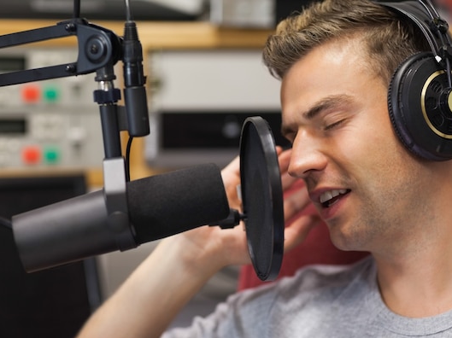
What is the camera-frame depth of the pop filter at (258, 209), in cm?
84.4
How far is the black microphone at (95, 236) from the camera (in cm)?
73.6
